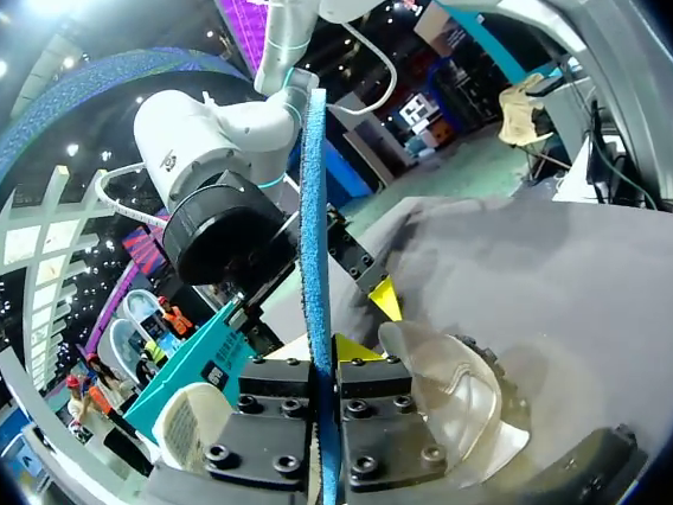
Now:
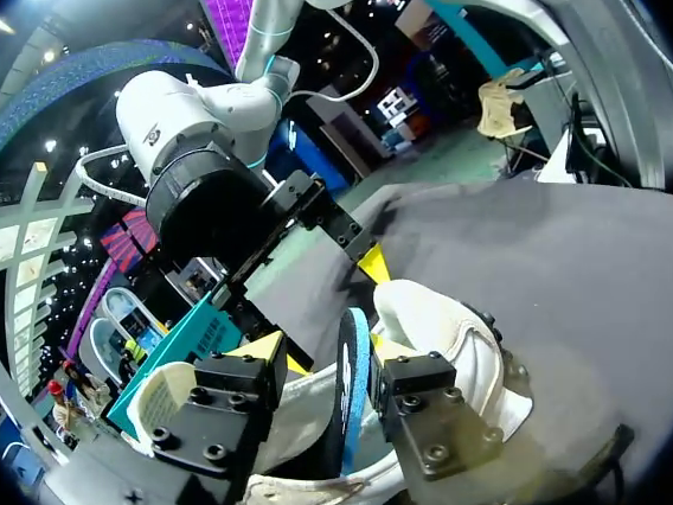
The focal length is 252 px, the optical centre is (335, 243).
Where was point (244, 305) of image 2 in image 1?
[260, 328]
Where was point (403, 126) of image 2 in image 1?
[426, 133]
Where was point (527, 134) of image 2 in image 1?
[548, 141]
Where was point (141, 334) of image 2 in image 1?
[162, 336]
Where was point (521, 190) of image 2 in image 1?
[541, 210]
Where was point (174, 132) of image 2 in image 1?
[189, 159]
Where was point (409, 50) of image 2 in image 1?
[429, 56]
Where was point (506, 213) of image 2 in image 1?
[524, 234]
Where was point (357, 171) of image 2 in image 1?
[380, 178]
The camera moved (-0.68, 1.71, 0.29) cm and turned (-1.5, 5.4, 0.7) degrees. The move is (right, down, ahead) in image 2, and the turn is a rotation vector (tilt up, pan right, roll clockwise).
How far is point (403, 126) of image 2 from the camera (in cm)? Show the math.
Same point in image 1: (426, 133)
Lens distortion: too large to triangulate
Depth ~ 510.1 cm
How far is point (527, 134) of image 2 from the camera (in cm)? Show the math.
Same point in image 1: (548, 141)
Lens distortion: too large to triangulate
Depth ~ 145.7 cm
